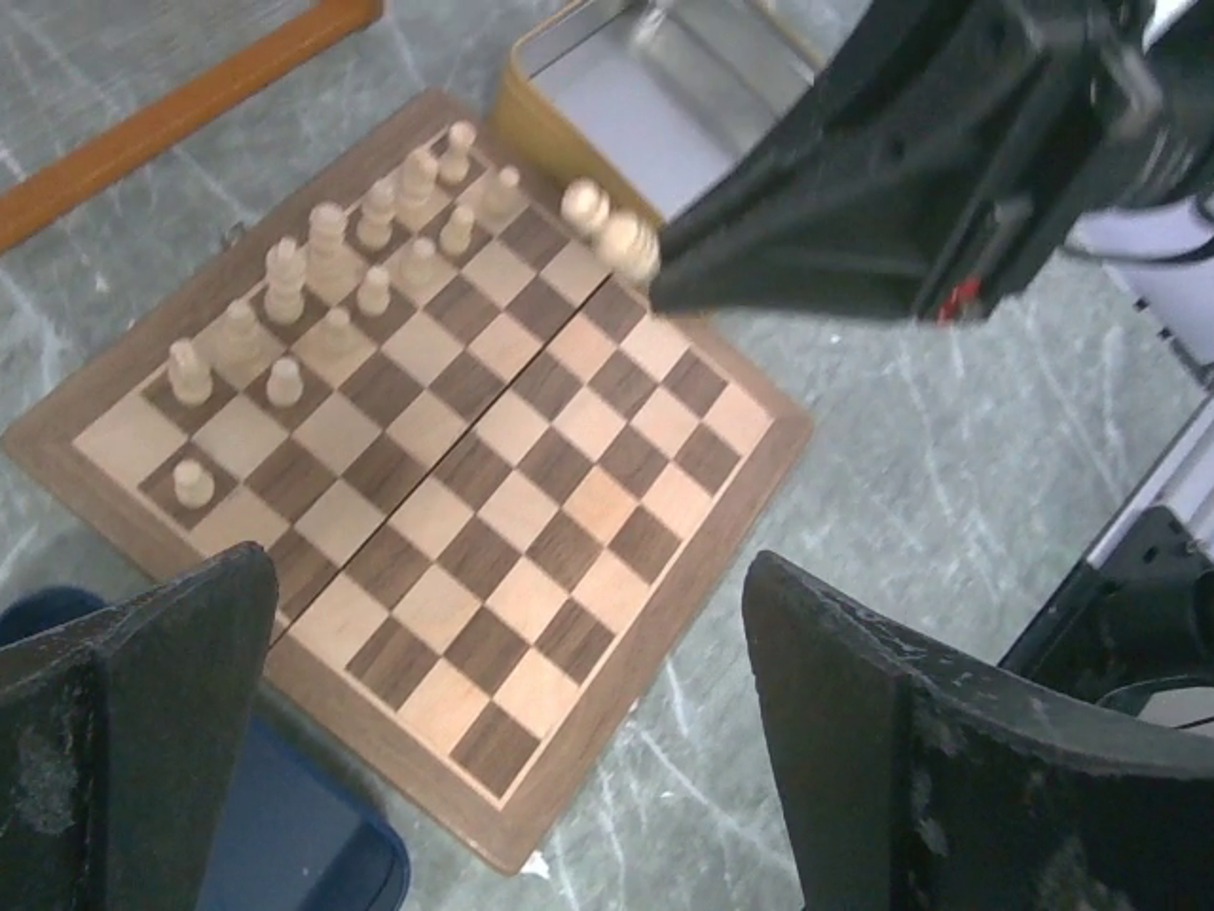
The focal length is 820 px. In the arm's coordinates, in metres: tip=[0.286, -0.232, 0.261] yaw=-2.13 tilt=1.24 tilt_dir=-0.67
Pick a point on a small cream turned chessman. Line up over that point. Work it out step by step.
Small cream turned chessman: at (459, 137)
Spot straight below the gripper: (369, 663)
Offset right in the image ~ 0.021 m
Offset up in the image ~ 0.256 m
Image right, in the arm's axes = (cos(yaw), sin(yaw)) = (cos(-2.13), sin(-2.13)) = (-0.531, -0.848)
Image up, in the arm's axes = (-sin(yaw), cos(yaw)) = (0.848, -0.531)
Move = offset right * image right + offset up * image up = 0.021 * (-0.531, -0.848) + 0.256 * (0.848, -0.531) = (0.206, -0.154) m
Target = tip + move = (0.286, -0.232) + (0.206, -0.154) = (0.492, -0.386) m
Length of the move = sqrt(0.206**2 + (-0.154)**2) = 0.257 m
Lined up before the move (within 0.02 m)? 0.257 >= 0.02, so no
